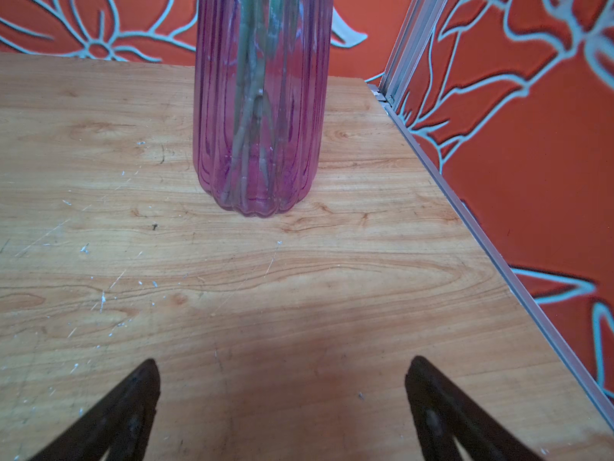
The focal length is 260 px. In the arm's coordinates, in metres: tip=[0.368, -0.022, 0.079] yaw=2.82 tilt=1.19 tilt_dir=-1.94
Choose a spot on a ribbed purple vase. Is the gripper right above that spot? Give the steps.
Ribbed purple vase: at (258, 119)
Spot straight below the gripper: (269, 402)
Error right in the picture ≈ -0.016 m
Error up in the picture ≈ 0.130 m
Picture right, in the arm's axes = (cos(yaw), sin(yaw)) = (cos(2.82), sin(2.82)) = (-0.949, 0.316)
Picture up, in the arm's axes = (-sin(yaw), cos(yaw)) = (-0.316, -0.949)
Move = error right × picture right + error up × picture up = -0.016 × (-0.949, 0.316) + 0.130 × (-0.316, -0.949) = (-0.026, -0.128) m
Target = tip + move = (0.368, -0.022) + (-0.026, -0.128) = (0.342, -0.150) m
Distance to move = √((-0.026)² + (-0.128)²) = 0.131 m
Lined up (within 0.02 m)? 0.131 ≥ 0.02, so no
